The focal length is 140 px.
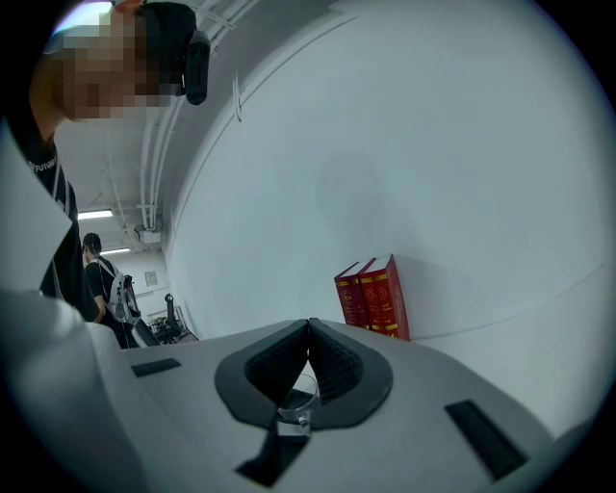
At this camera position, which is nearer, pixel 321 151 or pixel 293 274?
pixel 321 151

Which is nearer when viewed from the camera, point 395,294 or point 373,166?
point 395,294

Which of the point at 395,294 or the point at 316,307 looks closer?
the point at 395,294

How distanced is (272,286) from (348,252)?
38.6cm

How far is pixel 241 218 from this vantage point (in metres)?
0.719

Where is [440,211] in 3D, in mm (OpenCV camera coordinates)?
(320, -83, 276)

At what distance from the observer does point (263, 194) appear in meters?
0.606

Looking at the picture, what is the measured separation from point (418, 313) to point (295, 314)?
44.6 centimetres

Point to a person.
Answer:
[99,280]

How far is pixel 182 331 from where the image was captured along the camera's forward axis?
2.634m

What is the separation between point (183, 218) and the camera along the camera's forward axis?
5.011ft

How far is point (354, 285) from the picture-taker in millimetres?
255

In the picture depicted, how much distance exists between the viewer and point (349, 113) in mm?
360

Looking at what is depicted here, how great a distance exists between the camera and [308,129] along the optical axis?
0.450 meters

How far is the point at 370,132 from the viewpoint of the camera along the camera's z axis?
34.1 centimetres

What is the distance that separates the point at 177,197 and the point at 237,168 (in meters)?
1.990

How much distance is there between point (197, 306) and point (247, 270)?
1.548 m

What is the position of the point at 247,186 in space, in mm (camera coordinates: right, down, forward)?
(-301, -296, 667)
